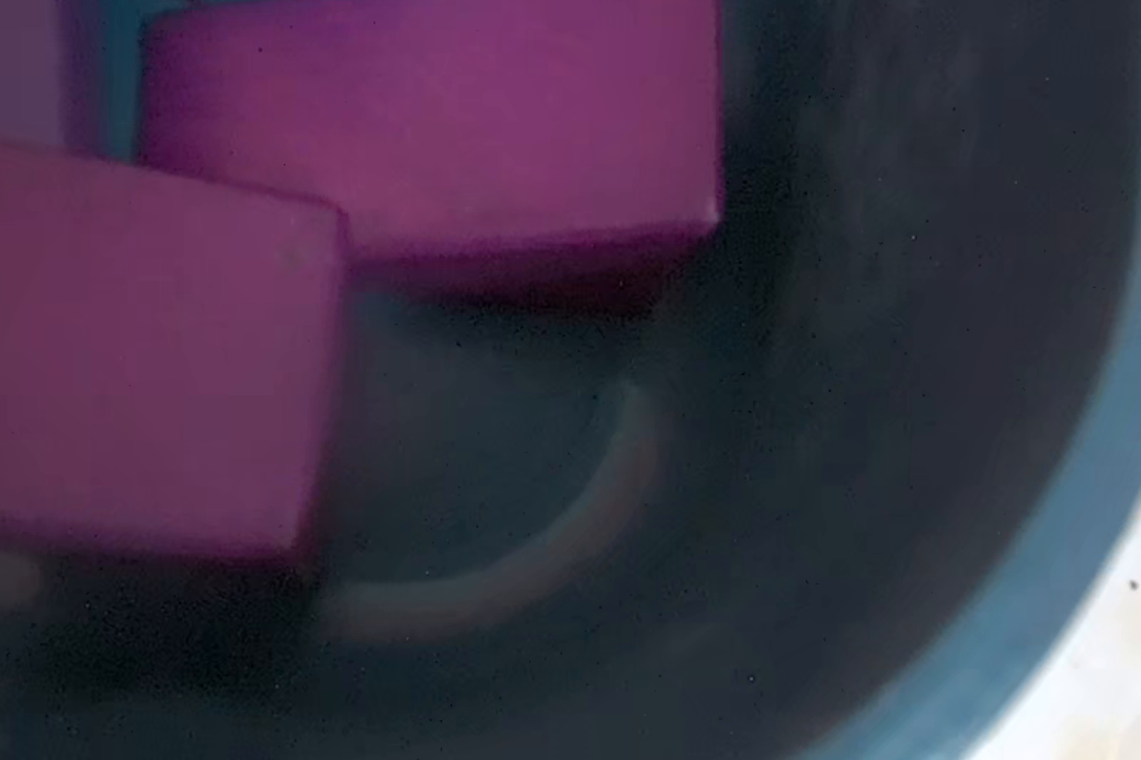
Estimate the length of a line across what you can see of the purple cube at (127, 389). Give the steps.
Physical size ≈ 2.9 cm
Opposite edges: (98, 556), (166, 176)
Size in the image = √((166 − 98)² + (556 − 176)²) = 386 px
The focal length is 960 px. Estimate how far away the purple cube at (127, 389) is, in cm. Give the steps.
Distance = focal length × physical size ÷ size in the image = 960 × 2.9 ÷ 386 = 7.2 cm
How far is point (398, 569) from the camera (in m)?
0.105
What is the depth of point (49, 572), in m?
0.096
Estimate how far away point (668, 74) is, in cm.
9.5
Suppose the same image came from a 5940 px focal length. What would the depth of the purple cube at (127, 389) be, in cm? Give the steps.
Distance = focal length × physical size ÷ size in the image = 5940 × 2.9 ÷ 386 = 44.6 cm
